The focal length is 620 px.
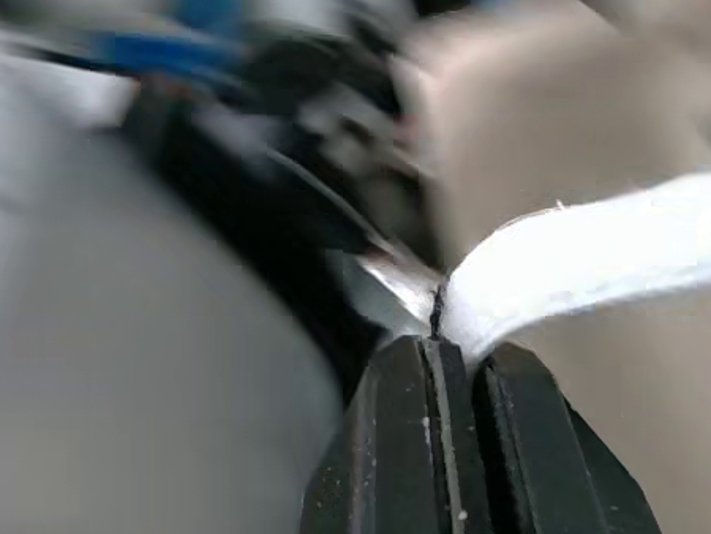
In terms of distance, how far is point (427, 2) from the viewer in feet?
0.896

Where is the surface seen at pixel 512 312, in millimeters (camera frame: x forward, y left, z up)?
(78, -20, -6)

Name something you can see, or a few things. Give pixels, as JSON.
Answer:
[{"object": "white woven strap", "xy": [678, 244]}]

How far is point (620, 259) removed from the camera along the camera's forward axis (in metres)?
0.077

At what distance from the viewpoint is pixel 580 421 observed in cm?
6.8

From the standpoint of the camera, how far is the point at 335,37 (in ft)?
0.915

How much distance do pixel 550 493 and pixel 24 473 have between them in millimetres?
161

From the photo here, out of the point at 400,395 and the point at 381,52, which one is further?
the point at 381,52

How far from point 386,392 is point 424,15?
9.71 inches

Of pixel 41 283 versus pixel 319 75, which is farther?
pixel 319 75

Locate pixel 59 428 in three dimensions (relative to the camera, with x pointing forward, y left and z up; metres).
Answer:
(0.179, 0.084, -0.046)

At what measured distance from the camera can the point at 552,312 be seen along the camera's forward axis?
7.8 centimetres

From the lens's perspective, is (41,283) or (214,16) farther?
(214,16)

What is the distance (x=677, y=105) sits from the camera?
0.805 ft

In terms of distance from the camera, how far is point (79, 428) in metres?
0.182

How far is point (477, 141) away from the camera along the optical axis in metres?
0.312
